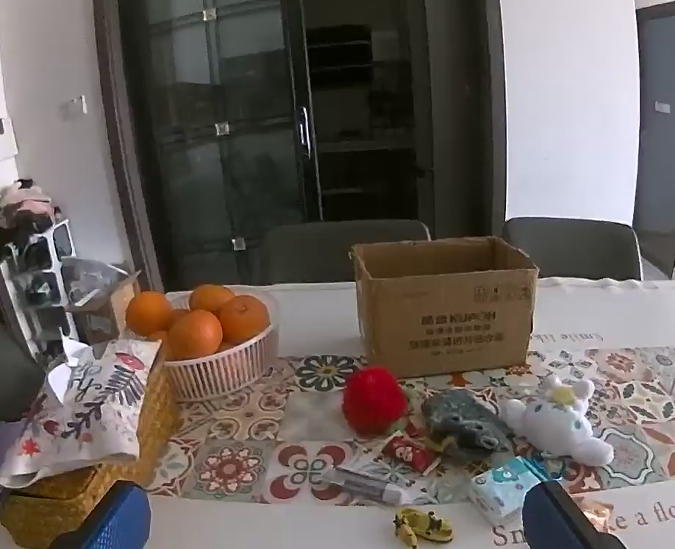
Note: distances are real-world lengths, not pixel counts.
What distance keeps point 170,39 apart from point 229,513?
6.023 ft

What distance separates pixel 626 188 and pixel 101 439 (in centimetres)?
195.2

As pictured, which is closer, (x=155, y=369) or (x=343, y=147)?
(x=155, y=369)

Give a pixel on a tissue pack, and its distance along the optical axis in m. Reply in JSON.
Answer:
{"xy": [511, 491], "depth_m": 0.368}

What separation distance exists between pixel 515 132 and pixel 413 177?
0.52 metres

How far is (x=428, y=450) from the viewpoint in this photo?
1.535ft

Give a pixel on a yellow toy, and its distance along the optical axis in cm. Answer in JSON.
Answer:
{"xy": [420, 526], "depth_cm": 35.8}

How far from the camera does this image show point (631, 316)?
73.2 centimetres

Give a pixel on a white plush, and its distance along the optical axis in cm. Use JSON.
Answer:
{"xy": [559, 419], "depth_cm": 42.7}

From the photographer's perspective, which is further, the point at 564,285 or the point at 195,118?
the point at 195,118

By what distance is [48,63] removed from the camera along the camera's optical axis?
1567mm

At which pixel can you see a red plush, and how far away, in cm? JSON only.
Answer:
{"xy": [375, 399], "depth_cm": 48.9}

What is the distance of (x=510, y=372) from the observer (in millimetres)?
602

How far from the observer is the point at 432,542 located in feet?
1.16

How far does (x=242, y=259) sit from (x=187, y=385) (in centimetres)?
142.9

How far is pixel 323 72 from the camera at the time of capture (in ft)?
5.86

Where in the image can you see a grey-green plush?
(465, 421)

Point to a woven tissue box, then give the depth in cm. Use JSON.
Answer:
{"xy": [74, 500], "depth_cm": 31.4}

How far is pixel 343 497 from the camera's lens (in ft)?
1.37

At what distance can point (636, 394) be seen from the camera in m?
0.52

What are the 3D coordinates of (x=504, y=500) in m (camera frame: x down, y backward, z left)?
(0.203, -0.360, -0.157)

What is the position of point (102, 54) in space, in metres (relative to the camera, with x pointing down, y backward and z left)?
(-0.963, -1.544, 0.951)

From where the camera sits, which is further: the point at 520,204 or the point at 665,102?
the point at 665,102
